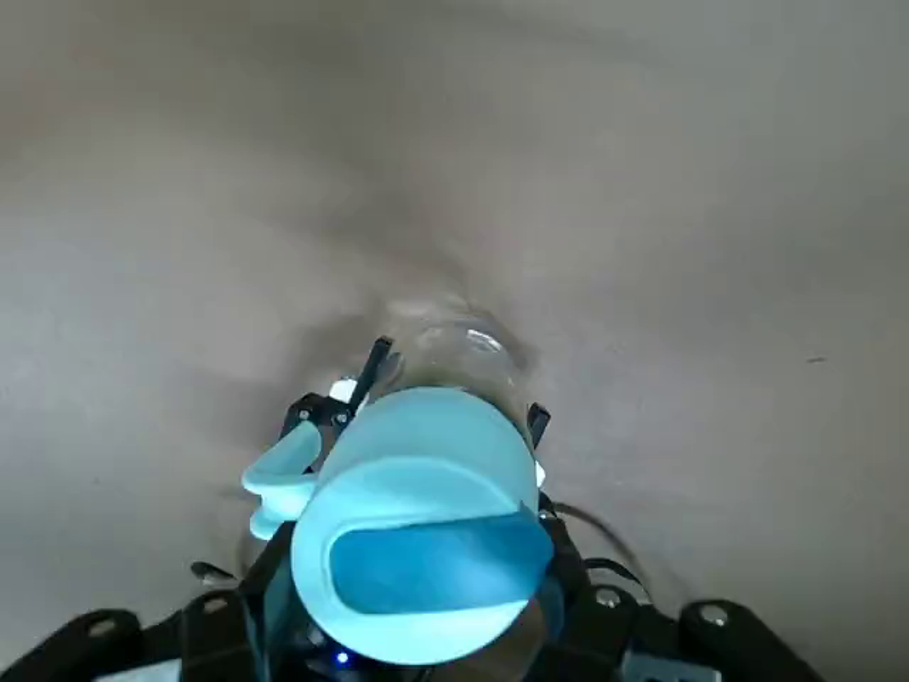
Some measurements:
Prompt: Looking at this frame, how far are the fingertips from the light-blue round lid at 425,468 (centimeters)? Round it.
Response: Around 4 centimeters, I'd say.

